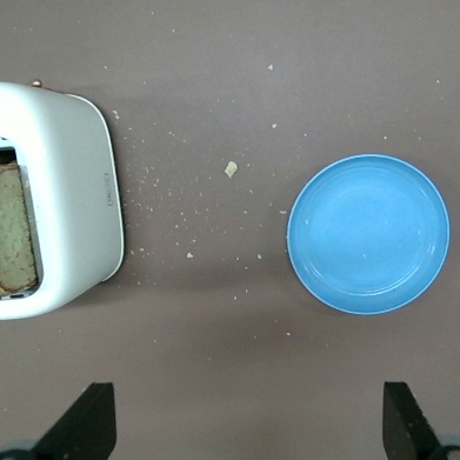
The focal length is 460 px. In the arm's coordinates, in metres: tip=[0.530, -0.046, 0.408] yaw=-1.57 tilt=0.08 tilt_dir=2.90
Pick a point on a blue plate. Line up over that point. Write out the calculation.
Blue plate: pixel (368, 233)
Going straight down, the gripper lands at: (277, 213)
Gap right in the image ≈ 0.115 m
Gap up in the image ≈ -0.027 m
Image right, in the arm's axes = (cos(yaw), sin(yaw)) = (cos(-1.57), sin(-1.57)) = (0.001, -1.000)
Image up, in the arm's axes = (-sin(yaw), cos(yaw)) = (1.000, 0.001)
Move = gap right × image right + gap up × image up = 0.115 × (0.001, -1.000) + (-0.027) × (1.000, 0.001) = (-0.027, -0.115) m
Target = tip + move = (0.530, -0.046) + (-0.027, -0.115) = (0.503, -0.161) m
Distance to move = √((-0.027)² + (-0.115)²) = 0.118 m
Lined up already (within 0.02 m)? 0.118 ≥ 0.02, so no
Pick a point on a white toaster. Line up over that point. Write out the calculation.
White toaster: pixel (77, 184)
Going straight down, the gripper lands at: (277, 213)
Gap right in the image ≈ -0.195 m
Gap up in the image ≈ 0.052 m
Image right, in the arm's axes = (cos(yaw), sin(yaw)) = (cos(-1.57), sin(-1.57)) = (0.001, -1.000)
Image up, in the arm's axes = (-sin(yaw), cos(yaw)) = (1.000, 0.001)
Move = gap right × image right + gap up × image up = -0.195 × (0.001, -1.000) + 0.052 × (1.000, 0.001) = (0.052, 0.195) m
Target = tip + move = (0.530, -0.046) + (0.052, 0.195) = (0.582, 0.149) m
Distance to move = √(0.052² + 0.195²) = 0.202 m
Lined up already (within 0.02 m)? 0.202 ≥ 0.02, so no
